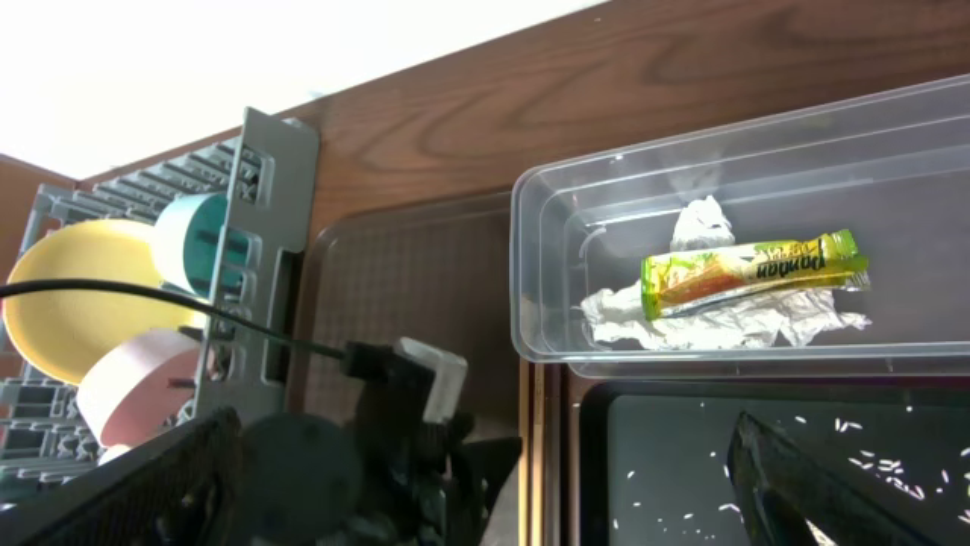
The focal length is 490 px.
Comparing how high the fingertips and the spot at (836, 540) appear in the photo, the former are higher.
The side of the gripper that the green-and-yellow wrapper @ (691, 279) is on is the right.
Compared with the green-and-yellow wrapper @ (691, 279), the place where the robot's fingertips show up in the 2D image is lower.
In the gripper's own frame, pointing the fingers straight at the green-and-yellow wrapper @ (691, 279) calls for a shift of 14.1 cm right and 7.2 cm down.
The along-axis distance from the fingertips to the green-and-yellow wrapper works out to 22.9 cm.
